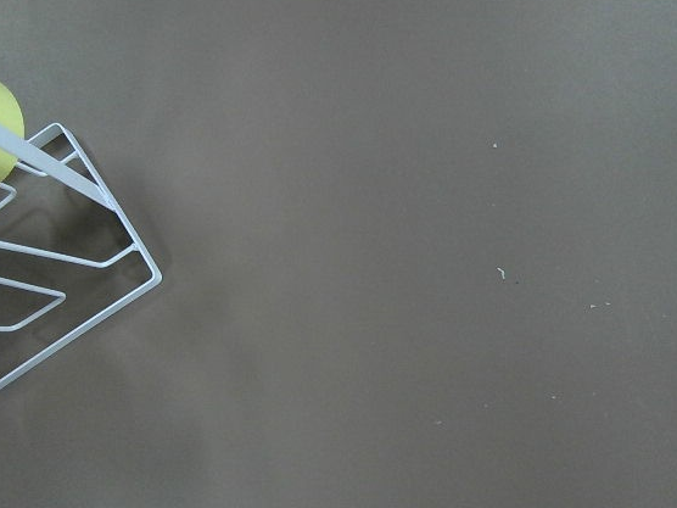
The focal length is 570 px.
Q1. What's the camera's distance to the point at x=385, y=102? No need to be exact. Tell me briefly.
A1. Approximately 40 cm.

Q2. 60 cm — is the point at x=6, y=27 closer than that to the camera? Yes or no?
A2. yes

Q3. Depth of the point at x=398, y=261 from the viewer? No need to be exact. Answer in a sentence.
A3. It's about 38 cm away.

Q4. How far from the camera would you say the point at x=87, y=0 is? No need to be exact. Answer in a sentence.
A4. It's roughly 42 cm from the lens.

Q5. i need the depth for the point at x=351, y=390
No need to be exact. Tell me briefly.
A5. Somewhere near 37 cm.

Q6. Say the depth of the point at x=145, y=154. No need to be exact. Tell me briefly.
A6. Roughly 40 cm from the viewpoint.

